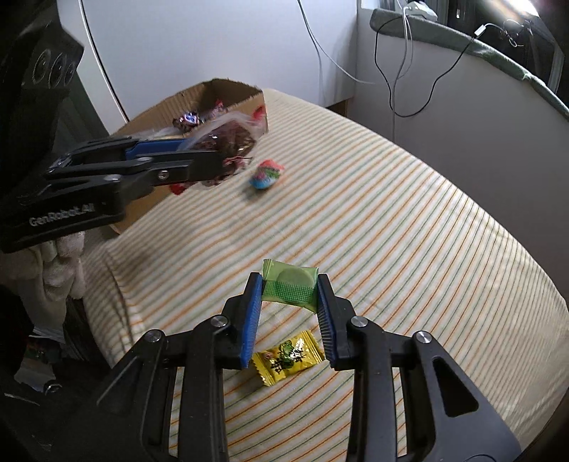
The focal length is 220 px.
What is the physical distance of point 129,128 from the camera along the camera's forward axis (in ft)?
0.872

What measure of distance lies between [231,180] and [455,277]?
0.255m

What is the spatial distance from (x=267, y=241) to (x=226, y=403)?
142 millimetres

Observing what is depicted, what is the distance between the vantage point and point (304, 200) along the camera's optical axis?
0.214m

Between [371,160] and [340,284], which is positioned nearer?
[340,284]

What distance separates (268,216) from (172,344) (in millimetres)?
155

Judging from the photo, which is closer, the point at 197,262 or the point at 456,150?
the point at 197,262

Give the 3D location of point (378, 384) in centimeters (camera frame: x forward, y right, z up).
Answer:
(4.5, 2.6, -4.5)

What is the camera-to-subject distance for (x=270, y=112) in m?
0.323

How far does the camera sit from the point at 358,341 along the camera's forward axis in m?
0.069

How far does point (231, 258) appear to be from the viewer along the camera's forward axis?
7.29 inches

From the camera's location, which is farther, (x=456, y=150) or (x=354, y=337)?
(x=456, y=150)

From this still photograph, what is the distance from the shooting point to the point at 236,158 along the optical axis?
12.9 centimetres

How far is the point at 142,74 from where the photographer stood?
0.762ft

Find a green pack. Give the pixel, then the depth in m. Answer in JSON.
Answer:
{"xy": [290, 284], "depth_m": 0.112}

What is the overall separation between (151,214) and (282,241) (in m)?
0.161

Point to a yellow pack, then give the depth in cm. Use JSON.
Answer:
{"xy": [288, 355], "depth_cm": 12.8}

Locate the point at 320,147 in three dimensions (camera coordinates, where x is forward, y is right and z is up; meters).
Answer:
(0.259, 0.043, 0.096)

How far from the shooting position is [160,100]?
28.9 centimetres
